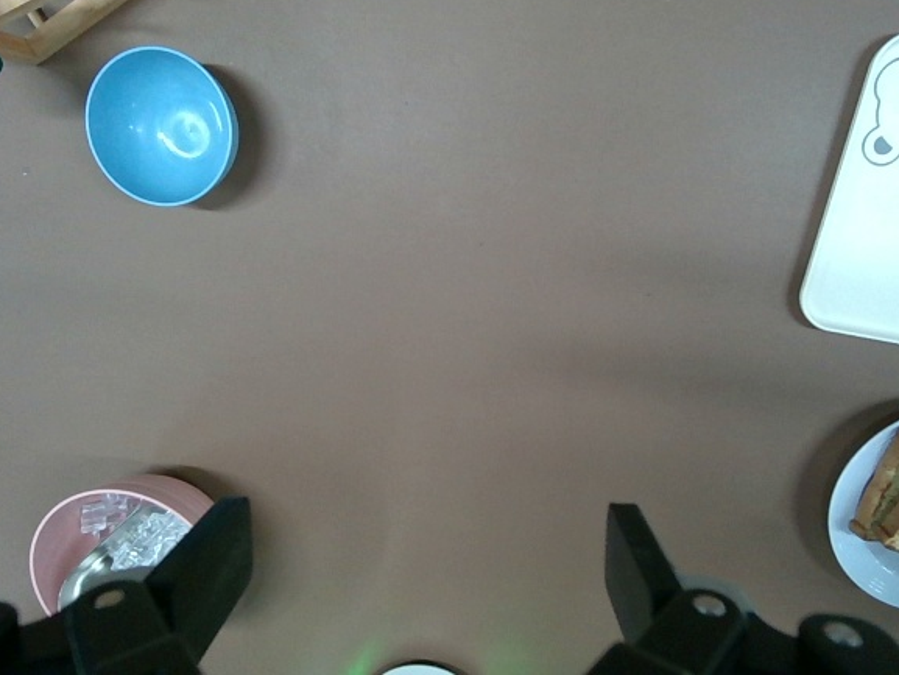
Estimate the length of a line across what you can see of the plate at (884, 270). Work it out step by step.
Physical size ≈ 26.0 cm
Edges: (881, 49), (881, 339)
Size in the image = 339 − 49 = 290 px
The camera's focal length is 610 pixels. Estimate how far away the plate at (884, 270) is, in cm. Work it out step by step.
Depth = focal length × physical size ÷ size in the image = 610 × 26.0 ÷ 290 = 54.7 cm
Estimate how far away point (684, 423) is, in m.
0.604
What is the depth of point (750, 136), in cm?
54.2
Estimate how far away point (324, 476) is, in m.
0.644
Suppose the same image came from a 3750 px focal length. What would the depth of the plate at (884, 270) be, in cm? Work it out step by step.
Depth = focal length × physical size ÷ size in the image = 3750 × 26.0 ÷ 290 = 336.2 cm
